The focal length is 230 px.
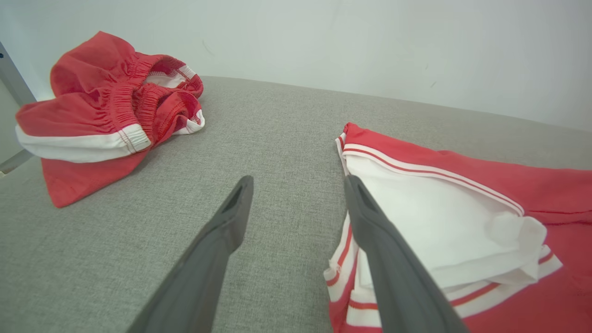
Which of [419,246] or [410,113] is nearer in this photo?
[419,246]

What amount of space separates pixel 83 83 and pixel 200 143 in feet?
0.37

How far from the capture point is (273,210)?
192 mm

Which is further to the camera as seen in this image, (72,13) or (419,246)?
(72,13)

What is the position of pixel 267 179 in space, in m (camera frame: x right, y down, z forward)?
(-0.027, 0.003, 0.215)

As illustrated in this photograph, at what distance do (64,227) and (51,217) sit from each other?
0.02m

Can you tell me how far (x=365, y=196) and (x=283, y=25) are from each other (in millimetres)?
551

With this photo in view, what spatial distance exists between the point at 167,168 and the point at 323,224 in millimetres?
161

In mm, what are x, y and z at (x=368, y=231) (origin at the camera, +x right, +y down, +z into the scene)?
(27, 20, 81)

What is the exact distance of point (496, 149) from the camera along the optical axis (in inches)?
11.12

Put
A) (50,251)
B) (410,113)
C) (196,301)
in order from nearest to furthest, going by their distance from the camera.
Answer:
(196,301)
(50,251)
(410,113)

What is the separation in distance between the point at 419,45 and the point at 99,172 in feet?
2.05

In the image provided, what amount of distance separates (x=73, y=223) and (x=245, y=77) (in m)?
0.51

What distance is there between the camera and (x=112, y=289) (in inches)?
5.80

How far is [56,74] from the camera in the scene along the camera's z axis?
0.603 ft

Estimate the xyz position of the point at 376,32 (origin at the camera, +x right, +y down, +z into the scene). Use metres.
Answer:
(0.182, -0.325, 0.495)

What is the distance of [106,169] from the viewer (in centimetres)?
19.5

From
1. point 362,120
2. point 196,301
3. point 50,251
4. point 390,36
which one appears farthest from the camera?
point 390,36

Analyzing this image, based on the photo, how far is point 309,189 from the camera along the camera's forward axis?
8.20 inches

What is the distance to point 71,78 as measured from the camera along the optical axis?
19.0 cm

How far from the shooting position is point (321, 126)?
28.7cm

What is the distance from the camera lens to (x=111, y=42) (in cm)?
23.3

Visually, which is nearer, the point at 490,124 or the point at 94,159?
the point at 94,159
